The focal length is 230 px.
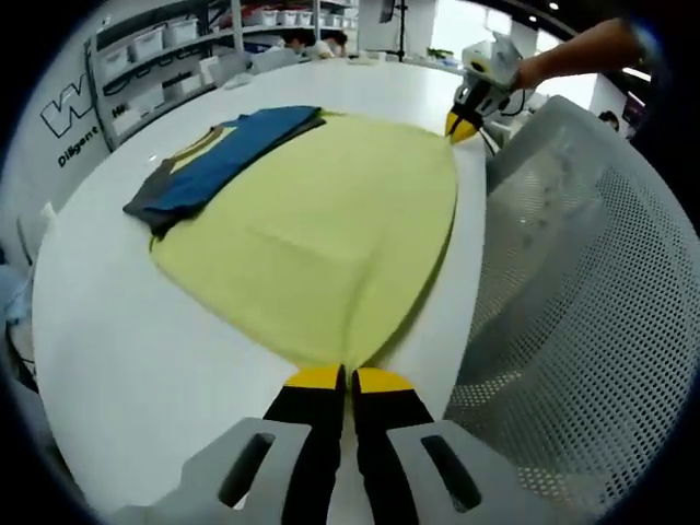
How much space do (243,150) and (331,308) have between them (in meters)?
0.26

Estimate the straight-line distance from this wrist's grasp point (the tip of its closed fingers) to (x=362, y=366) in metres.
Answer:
0.01

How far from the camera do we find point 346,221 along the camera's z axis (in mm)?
191

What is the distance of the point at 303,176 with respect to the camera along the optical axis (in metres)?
0.23

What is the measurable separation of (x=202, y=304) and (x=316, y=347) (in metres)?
0.09

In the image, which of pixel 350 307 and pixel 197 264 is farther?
pixel 197 264

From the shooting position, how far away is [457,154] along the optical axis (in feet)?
0.93

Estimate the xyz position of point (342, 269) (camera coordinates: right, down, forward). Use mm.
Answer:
(-8, 5, 157)

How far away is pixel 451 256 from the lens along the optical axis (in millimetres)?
175

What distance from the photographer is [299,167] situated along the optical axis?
0.24 metres

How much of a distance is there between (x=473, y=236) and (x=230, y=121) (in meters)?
0.46

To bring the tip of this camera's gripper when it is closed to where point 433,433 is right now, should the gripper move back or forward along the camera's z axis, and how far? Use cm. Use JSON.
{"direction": "back", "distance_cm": 7.0}

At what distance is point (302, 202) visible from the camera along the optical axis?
0.668 feet

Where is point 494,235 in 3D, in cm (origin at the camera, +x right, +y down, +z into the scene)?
(13.7, -2.5, 19.6)

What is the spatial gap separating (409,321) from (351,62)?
4.914 ft

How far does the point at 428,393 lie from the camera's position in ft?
0.38

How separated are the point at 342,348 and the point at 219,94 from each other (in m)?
1.04

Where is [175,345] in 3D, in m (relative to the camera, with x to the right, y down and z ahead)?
(-0.127, 0.059, 0.121)

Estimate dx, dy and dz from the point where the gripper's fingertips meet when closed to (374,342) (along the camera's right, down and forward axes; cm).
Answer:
(1.4, -0.3, 0.6)

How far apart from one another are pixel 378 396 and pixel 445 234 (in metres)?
0.15

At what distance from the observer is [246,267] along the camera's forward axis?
16.1 cm

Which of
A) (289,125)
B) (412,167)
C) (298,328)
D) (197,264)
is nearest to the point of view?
(298,328)

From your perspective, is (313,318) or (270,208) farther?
(270,208)

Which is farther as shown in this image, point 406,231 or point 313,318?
point 406,231

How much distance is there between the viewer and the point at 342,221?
0.626 ft

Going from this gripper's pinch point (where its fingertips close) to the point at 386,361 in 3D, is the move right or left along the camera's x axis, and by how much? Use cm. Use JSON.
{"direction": "right", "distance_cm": 2.1}

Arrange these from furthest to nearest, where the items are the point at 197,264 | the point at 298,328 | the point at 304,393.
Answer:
the point at 197,264 > the point at 298,328 > the point at 304,393
